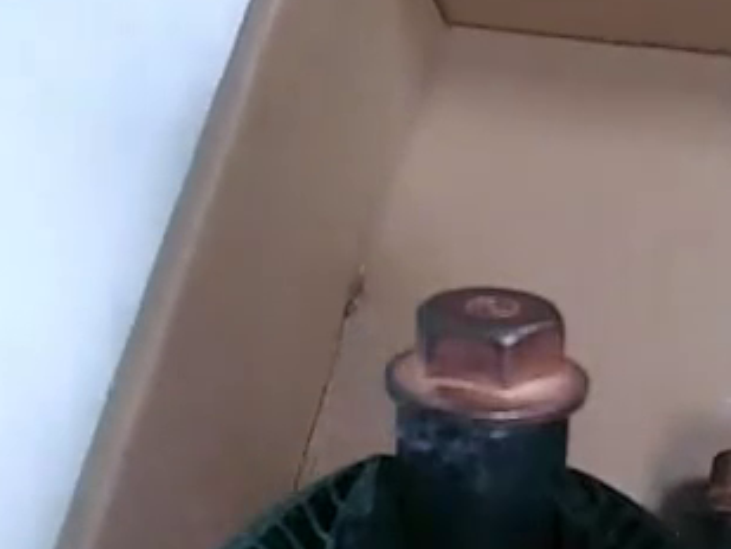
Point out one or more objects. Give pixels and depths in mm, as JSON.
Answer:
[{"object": "sleeved bolt", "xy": [490, 353], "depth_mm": 114}, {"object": "box", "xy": [230, 367], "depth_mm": 152}]

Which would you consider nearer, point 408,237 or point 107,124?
point 408,237

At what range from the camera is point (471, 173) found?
192 millimetres

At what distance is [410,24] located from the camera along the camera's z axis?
187mm

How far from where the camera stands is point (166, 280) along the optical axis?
14.0 centimetres

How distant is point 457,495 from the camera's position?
11.8 centimetres

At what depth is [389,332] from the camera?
0.605 ft

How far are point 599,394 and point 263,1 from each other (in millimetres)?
78

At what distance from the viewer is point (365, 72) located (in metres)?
0.17

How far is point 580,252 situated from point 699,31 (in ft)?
0.14

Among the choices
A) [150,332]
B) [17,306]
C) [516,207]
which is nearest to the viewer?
[150,332]

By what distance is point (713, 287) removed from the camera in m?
0.17

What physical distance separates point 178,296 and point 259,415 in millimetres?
29

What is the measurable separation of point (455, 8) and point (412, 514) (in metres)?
0.10

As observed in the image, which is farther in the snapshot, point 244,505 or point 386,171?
point 386,171

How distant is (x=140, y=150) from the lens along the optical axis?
219mm

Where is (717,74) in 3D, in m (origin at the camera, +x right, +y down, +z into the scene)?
(0.062, -0.035, 0.183)

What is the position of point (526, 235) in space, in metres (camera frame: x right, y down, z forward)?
(0.028, -0.007, 0.184)
